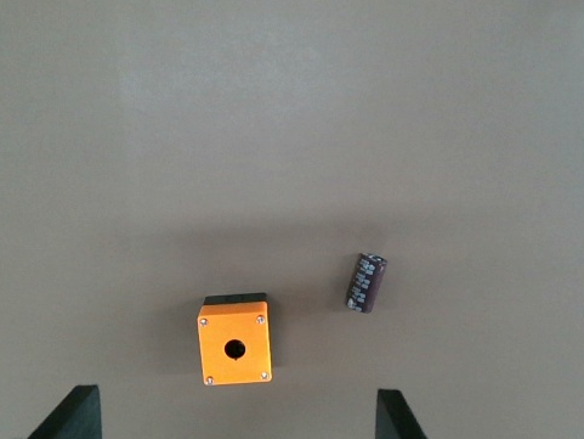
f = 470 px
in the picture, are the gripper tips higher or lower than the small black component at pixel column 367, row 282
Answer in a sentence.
In the picture, the gripper tips appear lower than the small black component at pixel column 367, row 282.
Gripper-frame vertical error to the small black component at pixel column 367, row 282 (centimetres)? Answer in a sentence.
The TCP, moving up or down in the gripper's own frame to center on the small black component at pixel column 367, row 282, needs to go 3.9 cm down.
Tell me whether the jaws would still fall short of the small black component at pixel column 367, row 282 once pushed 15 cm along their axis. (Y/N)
Y
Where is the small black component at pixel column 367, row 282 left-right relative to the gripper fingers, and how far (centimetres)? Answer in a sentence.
With respect to the gripper tips, the lateral displacement of the small black component at pixel column 367, row 282 is 11.6 cm right.
